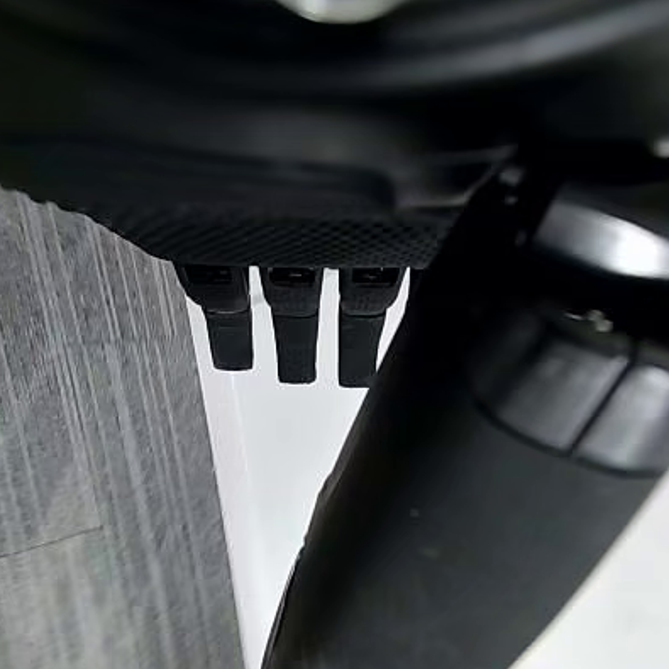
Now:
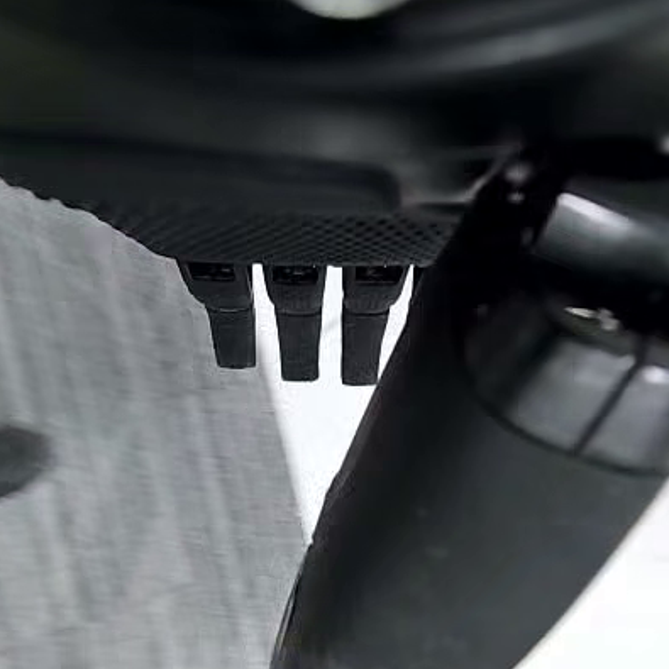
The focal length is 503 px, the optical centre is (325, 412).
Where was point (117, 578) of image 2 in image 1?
[27, 519]
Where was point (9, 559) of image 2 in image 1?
out of view
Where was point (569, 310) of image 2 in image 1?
on the gripper
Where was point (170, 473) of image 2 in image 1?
[86, 421]
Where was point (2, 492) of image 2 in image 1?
out of view
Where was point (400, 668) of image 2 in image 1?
on the gripper
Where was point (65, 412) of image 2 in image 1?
out of view
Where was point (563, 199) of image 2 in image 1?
on the gripper
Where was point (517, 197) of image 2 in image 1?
on the gripper
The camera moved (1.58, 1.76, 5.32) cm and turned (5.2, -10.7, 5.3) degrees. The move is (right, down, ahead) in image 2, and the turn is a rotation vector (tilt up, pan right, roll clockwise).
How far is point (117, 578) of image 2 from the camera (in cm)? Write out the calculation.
In image 1: (27, 519)
Lens distortion: small
Without the rotation = (27, 519) rotated by (-5.2, 10.7, -5.3) degrees = (149, 578)
Disparity in x = 149 - 117 = 32 px
Pixels from centre = 149 - 325 = -176 px
Depth = (focal length * move right - pixels from centre * move ahead) / disparity = (503 * 1.58 - (-176) * 5.32) / 32 = (794.74 - (-936.32)) / 32 = 1731.06 / 32 = 54.1 cm
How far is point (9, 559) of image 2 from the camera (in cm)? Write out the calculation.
In image 1: out of view, so can't triangulate
Depth by eye ~ 50.1 cm
